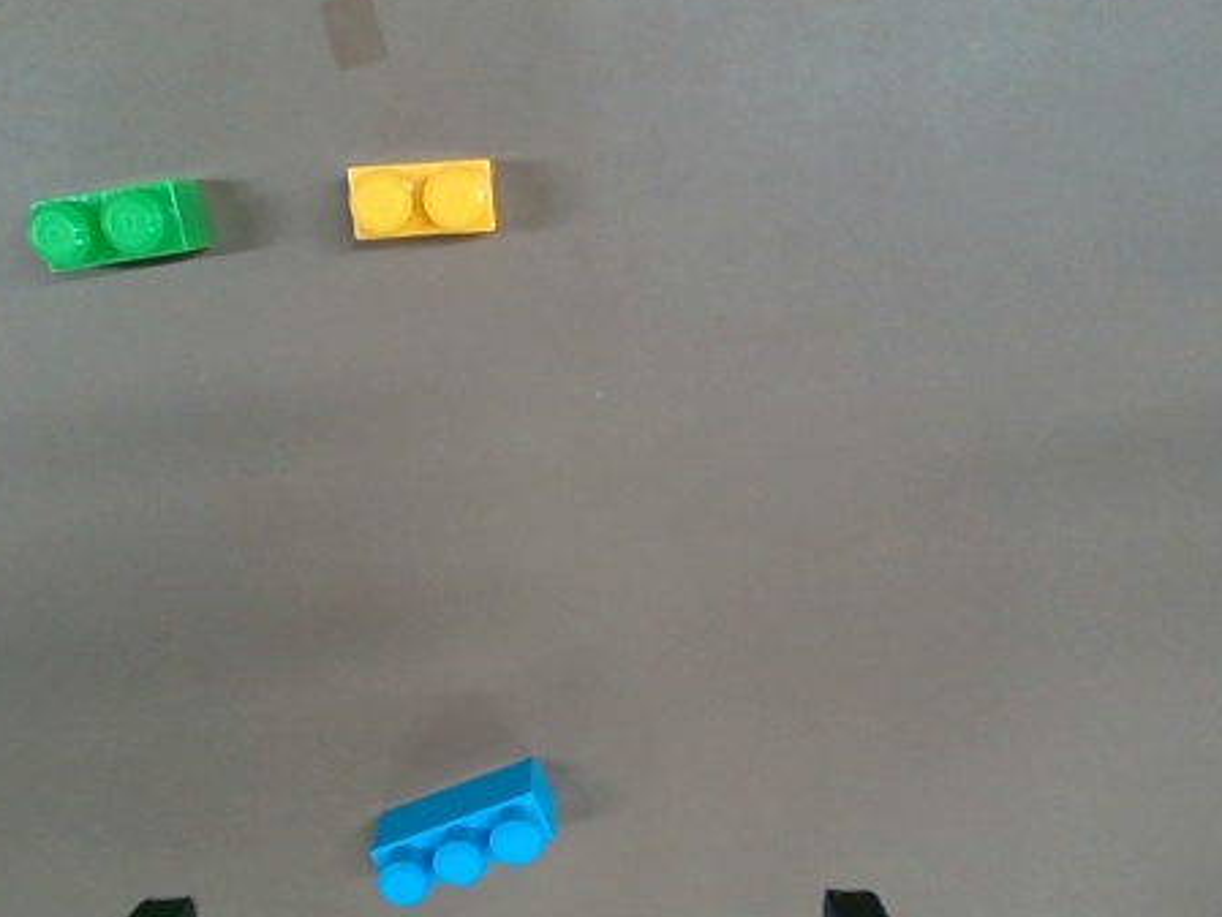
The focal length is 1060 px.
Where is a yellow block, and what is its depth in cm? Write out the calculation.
Position in the image: (401, 202)
Opposite edges: (349, 204), (490, 194)
Size in pixels = sqrt((490 - 349)**2 + (204 - 194)**2) = 141 px
Real size ~ 6.0 cm
Depth = focal length * real size / size in pixels = 1060 * 6.0 / 141 = 45.1 cm
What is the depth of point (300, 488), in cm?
53.9
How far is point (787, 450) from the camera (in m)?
0.543
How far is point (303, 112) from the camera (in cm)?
48.8
